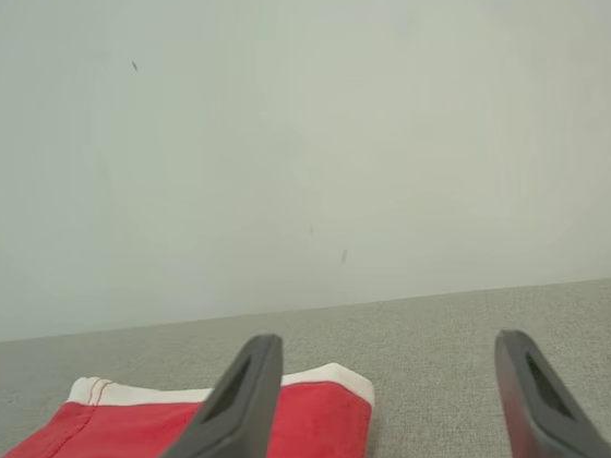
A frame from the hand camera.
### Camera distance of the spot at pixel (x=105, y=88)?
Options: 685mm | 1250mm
685mm

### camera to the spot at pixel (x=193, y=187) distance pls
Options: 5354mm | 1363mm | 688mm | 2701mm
688mm

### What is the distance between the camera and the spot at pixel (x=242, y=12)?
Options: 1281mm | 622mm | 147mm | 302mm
622mm

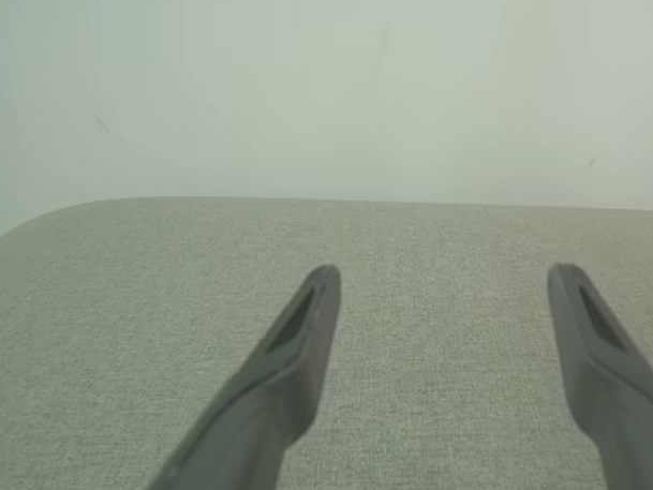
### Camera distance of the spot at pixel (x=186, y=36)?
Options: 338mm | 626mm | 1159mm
626mm

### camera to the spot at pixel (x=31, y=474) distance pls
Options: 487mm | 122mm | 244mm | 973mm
244mm

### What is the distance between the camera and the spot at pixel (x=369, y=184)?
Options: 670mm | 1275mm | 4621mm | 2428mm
670mm

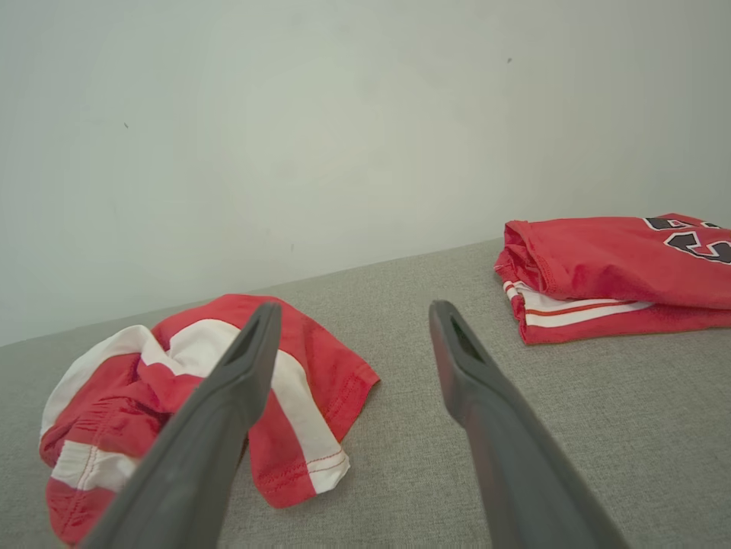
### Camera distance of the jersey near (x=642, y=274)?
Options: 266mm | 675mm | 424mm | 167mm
266mm

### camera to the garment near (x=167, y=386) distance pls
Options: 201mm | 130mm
201mm

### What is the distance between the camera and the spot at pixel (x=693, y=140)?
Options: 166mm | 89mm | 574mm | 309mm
574mm

